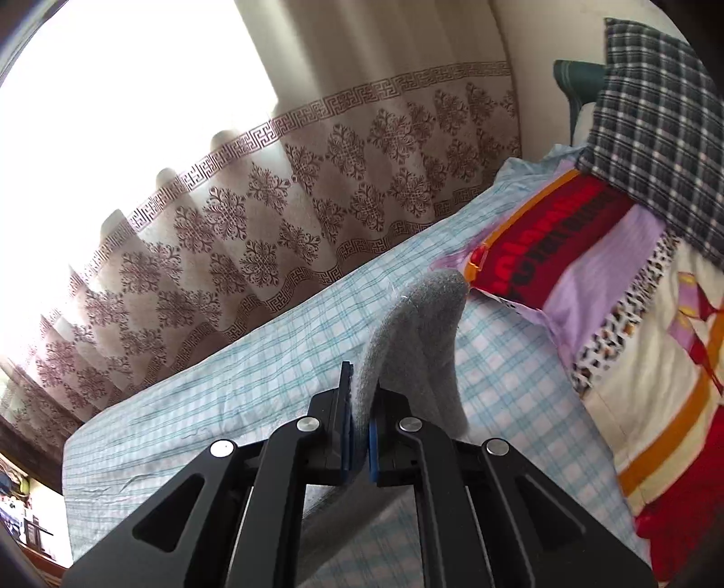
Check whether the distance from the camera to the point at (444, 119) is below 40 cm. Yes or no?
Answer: no
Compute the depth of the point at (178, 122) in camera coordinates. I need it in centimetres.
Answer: That's 43.8 cm.
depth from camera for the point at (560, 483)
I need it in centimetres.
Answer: 18.4 cm or so.
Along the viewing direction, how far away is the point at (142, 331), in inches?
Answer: Looks like 23.6 in.
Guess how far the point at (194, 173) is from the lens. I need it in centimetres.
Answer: The point at (194, 173) sits about 48.2 cm away.
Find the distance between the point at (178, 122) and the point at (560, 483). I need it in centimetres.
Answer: The distance is about 89.3 cm.
